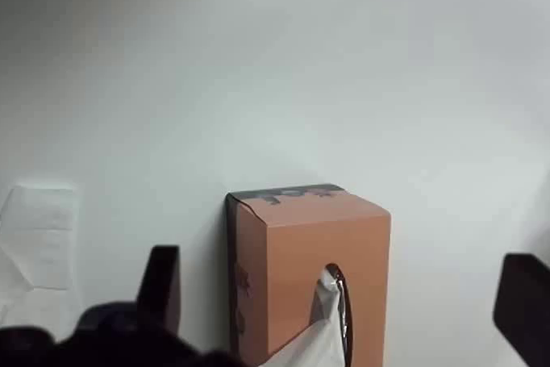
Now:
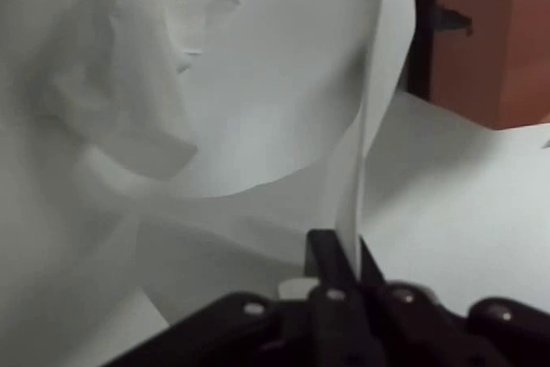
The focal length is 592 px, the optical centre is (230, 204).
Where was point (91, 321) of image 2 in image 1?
out of view
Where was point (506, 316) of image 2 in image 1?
on the gripper
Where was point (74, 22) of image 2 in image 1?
out of view
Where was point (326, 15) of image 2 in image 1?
hidden
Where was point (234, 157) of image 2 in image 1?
out of view
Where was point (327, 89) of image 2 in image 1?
out of view
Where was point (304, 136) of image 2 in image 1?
out of view
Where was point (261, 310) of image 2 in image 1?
on the gripper
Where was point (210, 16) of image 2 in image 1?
hidden
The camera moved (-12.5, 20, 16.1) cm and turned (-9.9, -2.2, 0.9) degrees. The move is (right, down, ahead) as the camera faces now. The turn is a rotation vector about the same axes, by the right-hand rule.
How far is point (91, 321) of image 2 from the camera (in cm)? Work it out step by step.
Same point in image 1: out of view, so can't triangulate
Depth by eye: about 53.6 cm
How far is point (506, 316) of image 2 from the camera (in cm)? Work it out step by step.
Same point in image 1: it moves with the camera, so can't triangulate
Depth by eye: about 11.8 cm
